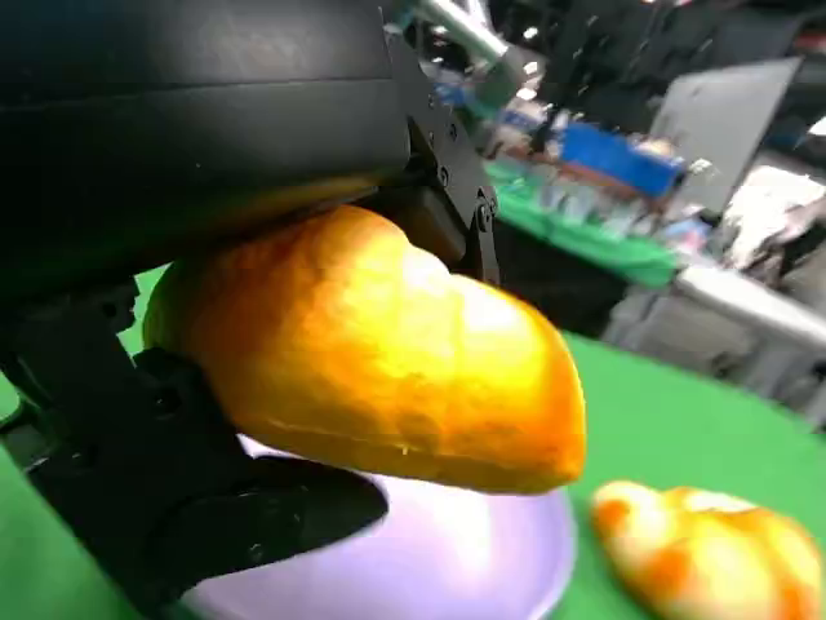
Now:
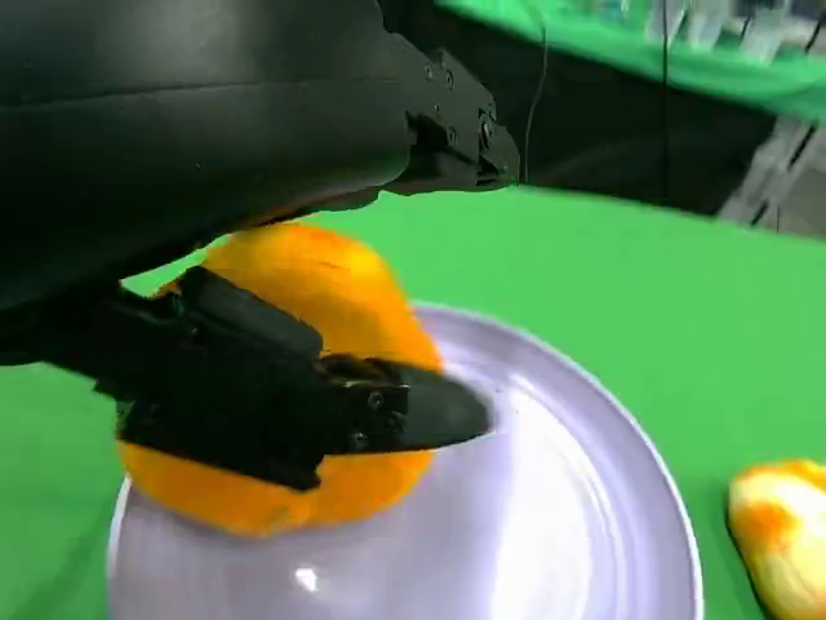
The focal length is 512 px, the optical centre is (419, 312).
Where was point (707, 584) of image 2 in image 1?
[572, 561]
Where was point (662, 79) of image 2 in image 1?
[545, 239]
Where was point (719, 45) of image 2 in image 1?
[587, 222]
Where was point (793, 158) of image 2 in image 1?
[642, 317]
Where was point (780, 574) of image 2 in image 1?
[622, 545]
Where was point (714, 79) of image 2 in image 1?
[584, 246]
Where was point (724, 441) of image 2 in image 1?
[586, 476]
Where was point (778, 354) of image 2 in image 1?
[627, 430]
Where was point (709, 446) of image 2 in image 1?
[575, 478]
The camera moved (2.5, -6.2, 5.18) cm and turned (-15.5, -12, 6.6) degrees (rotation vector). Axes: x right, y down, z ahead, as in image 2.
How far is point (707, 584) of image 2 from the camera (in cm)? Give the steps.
Match in image 1: (572, 561)
Lens distortion: small
Corrected for the turn = (572, 561) rotated by (15.5, 12, -6.6) degrees = (700, 396)
Parallax in y = 396 - 584 = -188 px
Pixels from centre = 396 - 312 = 84 px
Depth = (focal length × move down - pixels from centre × move ahead) / parallax = (512 × (-6.2) - 84 × 5.18) / (-188) = (-3174.4 - 435.12) / (-188) = -3609.52 / (-188) = 19.2 cm
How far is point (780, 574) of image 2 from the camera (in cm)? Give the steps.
Match in image 1: (622, 545)
Lens distortion: small
Corrected for the turn = (622, 545) rotated by (15.5, 12, -6.6) degrees = (756, 378)
Parallax in y = 378 - 574 = -196 px
Pixels from centre = 378 - 312 = 66 px
Depth = (focal length × move down - pixels from centre × move ahead) / parallax = (512 × (-6.2) - 66 × 5.18) / (-196) = (-3174.4 - 341.88) / (-196) = -3516.28 / (-196) = 17.9 cm
